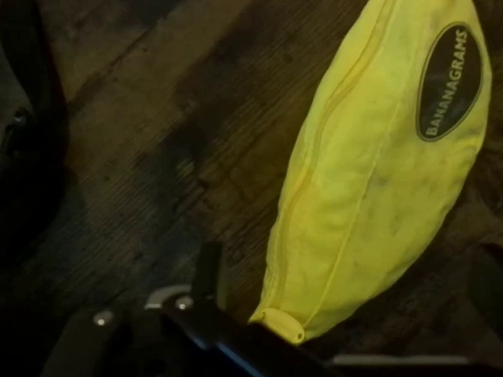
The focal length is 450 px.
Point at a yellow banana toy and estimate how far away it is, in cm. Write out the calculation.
Pixel: (379, 185)
Edge pixels: (298, 135), (454, 202)
Size in the image = sqrt((454 - 298)**2 + (202 - 135)**2) = 170 px
Physical size ~ 8.4 cm
Depth = focal length * physical size / size in the image = 450 * 8.4 / 170 = 22.2 cm
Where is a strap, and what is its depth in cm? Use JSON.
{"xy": [28, 67], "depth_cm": 23.3}
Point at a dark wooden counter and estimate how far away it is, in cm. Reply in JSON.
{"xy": [144, 141], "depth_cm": 25.2}
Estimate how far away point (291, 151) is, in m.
0.26
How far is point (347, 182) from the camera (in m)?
0.21
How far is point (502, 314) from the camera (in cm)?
14.0
